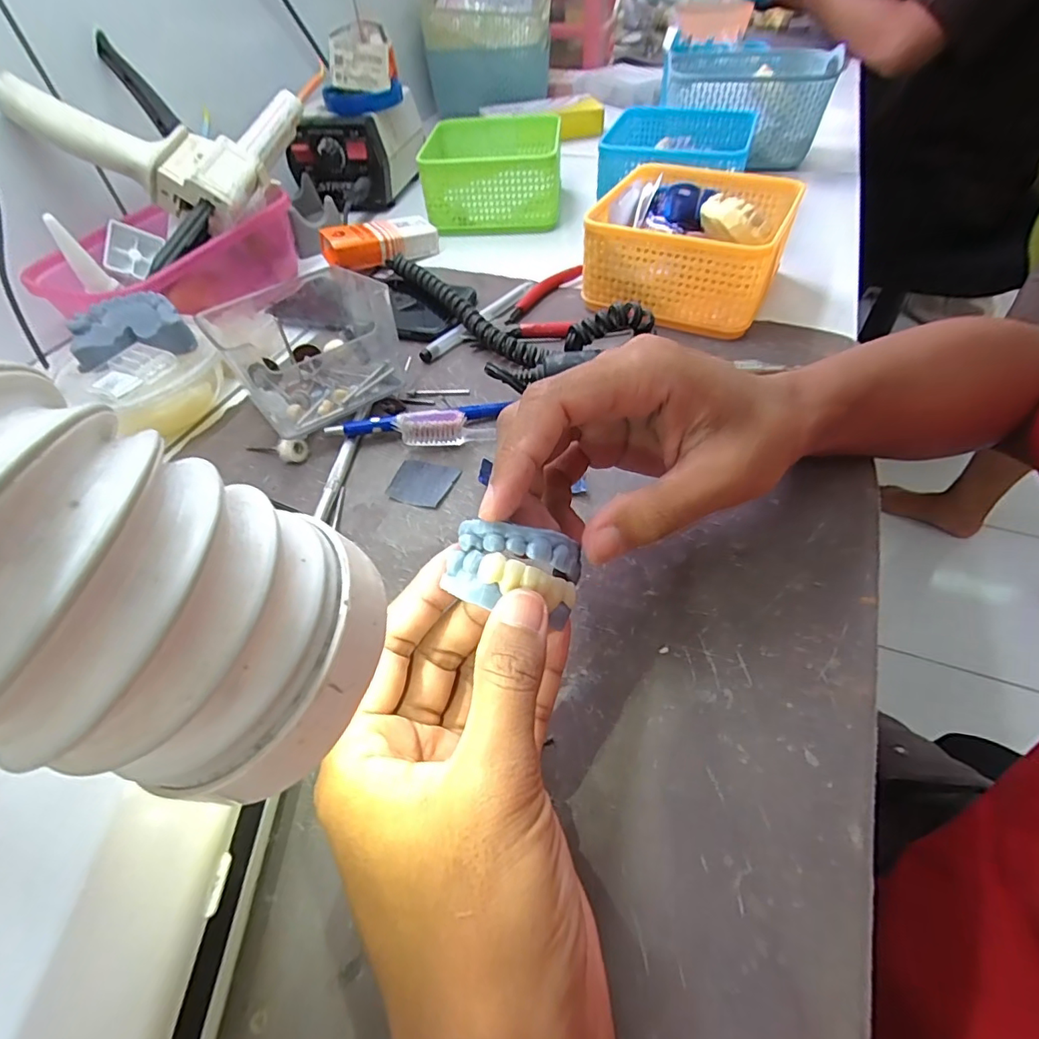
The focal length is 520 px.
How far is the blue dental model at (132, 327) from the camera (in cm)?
32.9
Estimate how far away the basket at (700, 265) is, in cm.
40.0
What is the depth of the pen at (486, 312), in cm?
40.4
